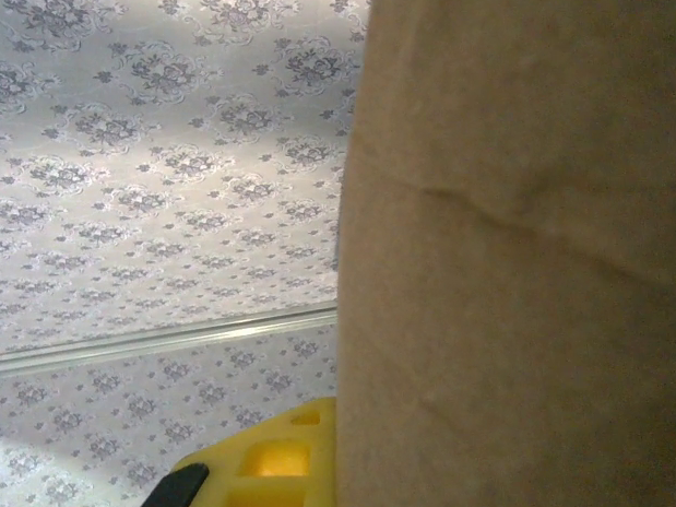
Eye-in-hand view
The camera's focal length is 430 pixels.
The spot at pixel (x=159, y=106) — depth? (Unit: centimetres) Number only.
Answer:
38.8
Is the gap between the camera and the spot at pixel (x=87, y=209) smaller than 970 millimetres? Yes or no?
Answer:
Yes
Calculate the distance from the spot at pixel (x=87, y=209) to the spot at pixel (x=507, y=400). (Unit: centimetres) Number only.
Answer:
54.3
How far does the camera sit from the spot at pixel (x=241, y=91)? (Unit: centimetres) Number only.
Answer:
39.2
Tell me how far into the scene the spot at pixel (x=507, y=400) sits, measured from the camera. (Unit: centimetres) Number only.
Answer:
5.2
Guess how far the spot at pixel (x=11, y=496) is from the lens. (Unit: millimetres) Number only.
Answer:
718
